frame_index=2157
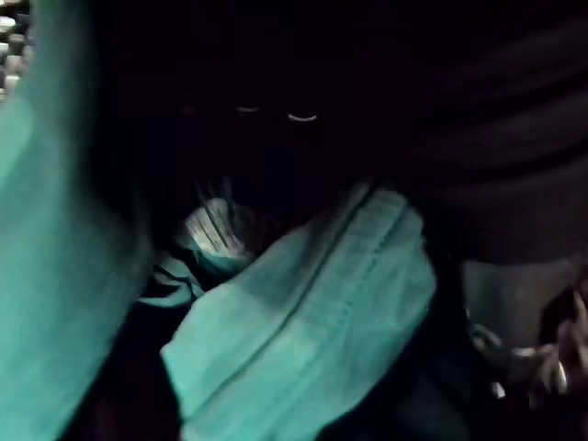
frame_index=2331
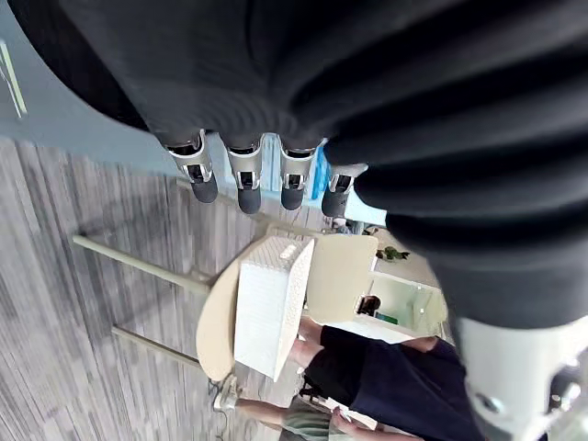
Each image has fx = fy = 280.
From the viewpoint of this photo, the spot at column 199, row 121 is 10.1 centimeters away.
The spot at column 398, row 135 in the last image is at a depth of 6.4 centimeters.
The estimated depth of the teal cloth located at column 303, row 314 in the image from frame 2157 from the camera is 7.1 centimeters.
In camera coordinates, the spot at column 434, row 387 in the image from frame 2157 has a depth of 7.3 centimeters.
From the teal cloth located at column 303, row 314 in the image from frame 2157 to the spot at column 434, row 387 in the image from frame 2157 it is 3.9 centimeters.
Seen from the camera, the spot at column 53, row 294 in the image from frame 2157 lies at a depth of 6.8 centimeters.
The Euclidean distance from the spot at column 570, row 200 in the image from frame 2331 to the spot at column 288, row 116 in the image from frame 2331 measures 7.7 centimeters.
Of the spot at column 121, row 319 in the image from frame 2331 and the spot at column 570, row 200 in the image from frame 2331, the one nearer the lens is the spot at column 570, row 200 in the image from frame 2331.
